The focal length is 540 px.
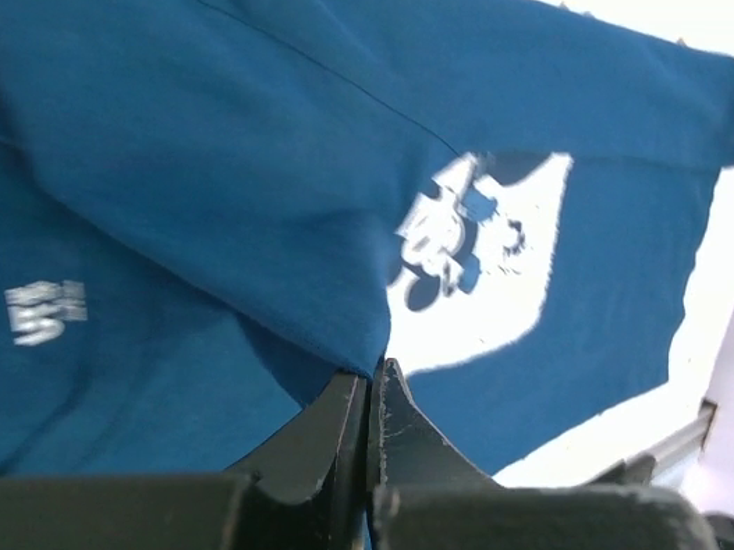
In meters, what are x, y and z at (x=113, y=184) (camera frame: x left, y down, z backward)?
(0.085, -0.031, -0.188)

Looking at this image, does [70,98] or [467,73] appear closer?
[70,98]

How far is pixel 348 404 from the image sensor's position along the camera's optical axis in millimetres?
104

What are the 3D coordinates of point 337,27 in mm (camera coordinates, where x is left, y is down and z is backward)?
(12, -100, -219)

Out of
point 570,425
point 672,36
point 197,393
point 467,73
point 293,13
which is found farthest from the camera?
point 570,425

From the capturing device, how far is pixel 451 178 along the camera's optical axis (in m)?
0.291

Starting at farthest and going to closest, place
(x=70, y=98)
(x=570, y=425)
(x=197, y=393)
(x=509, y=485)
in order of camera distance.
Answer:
(x=570, y=425)
(x=197, y=393)
(x=70, y=98)
(x=509, y=485)

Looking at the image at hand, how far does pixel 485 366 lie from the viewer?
1.210ft

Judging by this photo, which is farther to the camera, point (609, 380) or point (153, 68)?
point (609, 380)

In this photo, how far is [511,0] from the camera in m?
0.276

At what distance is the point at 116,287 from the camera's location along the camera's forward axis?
0.204m

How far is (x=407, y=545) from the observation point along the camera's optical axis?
1.22 inches

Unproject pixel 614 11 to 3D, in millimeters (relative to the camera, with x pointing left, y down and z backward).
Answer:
(-160, -170, -337)

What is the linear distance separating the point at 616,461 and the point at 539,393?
0.781 feet

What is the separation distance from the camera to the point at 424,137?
0.868ft

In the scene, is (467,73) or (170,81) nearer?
(170,81)

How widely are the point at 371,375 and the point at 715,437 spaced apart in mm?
835

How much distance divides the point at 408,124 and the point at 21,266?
0.547 ft

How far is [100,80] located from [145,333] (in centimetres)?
9.3

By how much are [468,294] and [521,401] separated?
12.9cm

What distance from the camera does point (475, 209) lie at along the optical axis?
0.312m

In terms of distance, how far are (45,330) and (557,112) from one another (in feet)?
0.937

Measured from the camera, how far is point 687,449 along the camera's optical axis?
724mm
